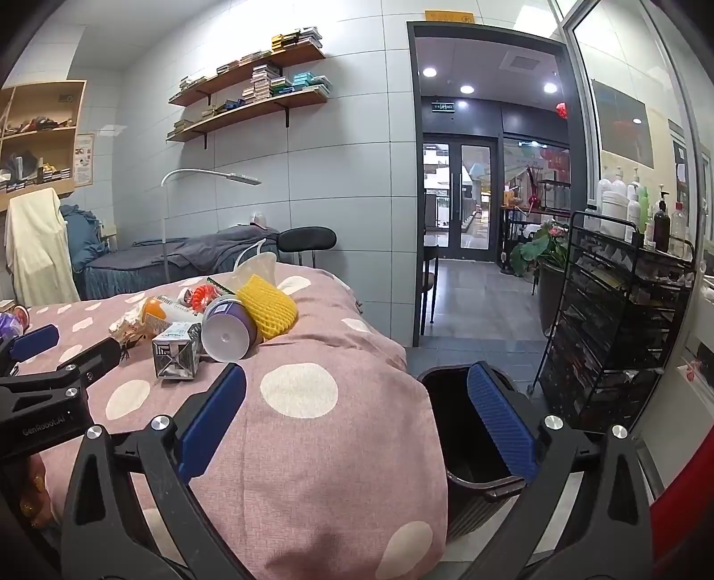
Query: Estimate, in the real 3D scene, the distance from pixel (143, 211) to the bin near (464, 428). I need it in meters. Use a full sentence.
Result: The vector from pixel (143, 211) to the bin near (464, 428) has a length of 2.80 m.
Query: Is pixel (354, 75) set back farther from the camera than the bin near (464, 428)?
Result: Yep.
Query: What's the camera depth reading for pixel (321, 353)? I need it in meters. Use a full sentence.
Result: Pixel (321, 353) is at a depth of 0.29 m.
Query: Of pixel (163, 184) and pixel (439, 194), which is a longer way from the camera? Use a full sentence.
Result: Of the two, pixel (163, 184) and pixel (439, 194), the farther is pixel (439, 194).
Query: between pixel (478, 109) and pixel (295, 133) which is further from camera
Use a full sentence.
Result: Between pixel (478, 109) and pixel (295, 133), the greater distance from the camera belongs to pixel (478, 109).
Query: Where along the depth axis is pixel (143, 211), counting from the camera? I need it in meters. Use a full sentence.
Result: Along the camera's viewing axis, pixel (143, 211) is 1.89 m out.
